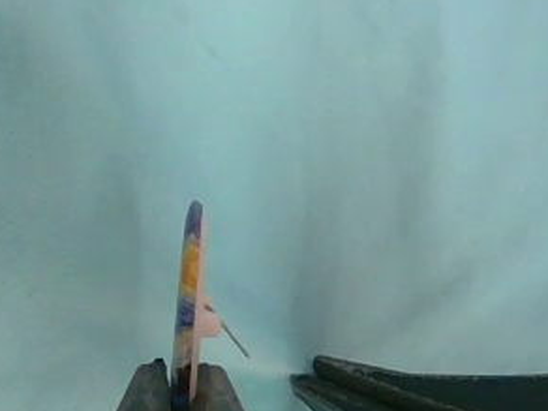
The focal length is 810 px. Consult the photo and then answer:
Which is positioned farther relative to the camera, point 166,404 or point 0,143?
point 0,143

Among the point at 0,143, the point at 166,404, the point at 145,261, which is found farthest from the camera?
the point at 145,261

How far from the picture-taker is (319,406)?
232mm

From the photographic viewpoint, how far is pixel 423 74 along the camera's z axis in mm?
268

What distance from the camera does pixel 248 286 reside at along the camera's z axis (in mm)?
232

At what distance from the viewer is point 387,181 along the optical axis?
26.2cm

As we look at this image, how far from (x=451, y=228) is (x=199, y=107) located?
104mm

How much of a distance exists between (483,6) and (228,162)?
112 millimetres

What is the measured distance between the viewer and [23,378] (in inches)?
7.63

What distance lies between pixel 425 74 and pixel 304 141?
52 mm

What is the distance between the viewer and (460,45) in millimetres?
277

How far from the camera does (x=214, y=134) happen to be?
0.224 m

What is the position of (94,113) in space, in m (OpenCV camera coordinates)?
(-0.045, -0.023, 0.204)

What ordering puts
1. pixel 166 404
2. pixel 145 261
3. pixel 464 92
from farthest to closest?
pixel 464 92, pixel 145 261, pixel 166 404

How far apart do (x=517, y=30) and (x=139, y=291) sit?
0.541ft

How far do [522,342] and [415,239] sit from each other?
2.66 inches

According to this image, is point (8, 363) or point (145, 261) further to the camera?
point (145, 261)

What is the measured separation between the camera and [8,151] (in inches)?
7.52

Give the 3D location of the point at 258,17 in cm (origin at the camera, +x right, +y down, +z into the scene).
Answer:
(-0.5, -5.2, 23.1)

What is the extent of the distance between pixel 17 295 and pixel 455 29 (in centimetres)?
16.6

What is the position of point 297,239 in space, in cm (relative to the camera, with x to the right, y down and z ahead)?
(0.6, 1.0, 24.2)

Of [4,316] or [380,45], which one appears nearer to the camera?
[4,316]

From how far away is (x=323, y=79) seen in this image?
0.246 meters
